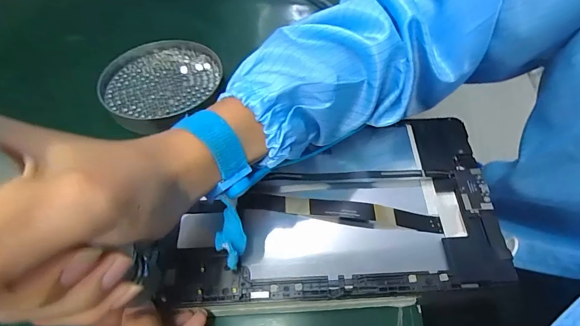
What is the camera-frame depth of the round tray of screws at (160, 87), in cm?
33.6
